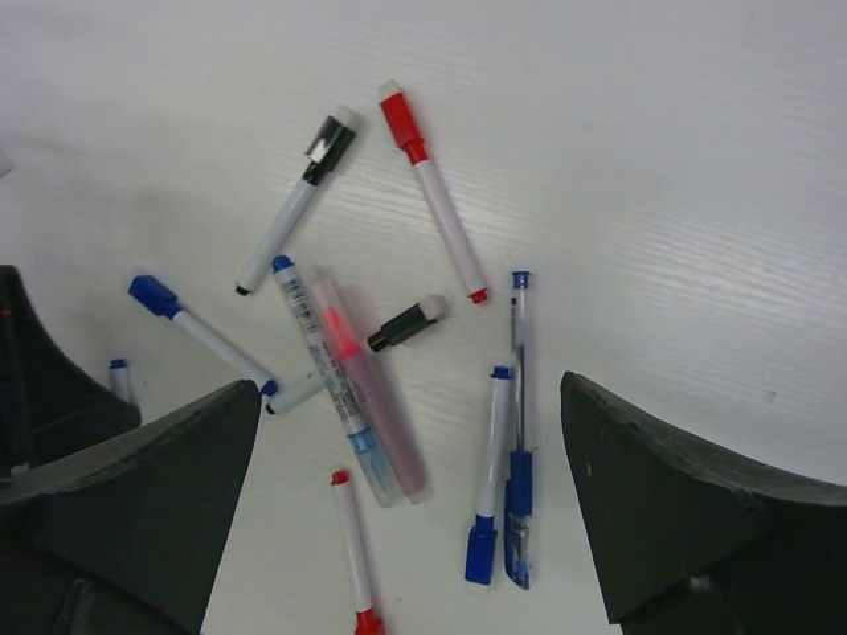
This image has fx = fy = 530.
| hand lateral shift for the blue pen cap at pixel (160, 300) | 141 millimeters to the left |
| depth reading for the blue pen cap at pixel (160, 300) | 287 millimeters |
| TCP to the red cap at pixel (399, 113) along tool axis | 147 millimeters |
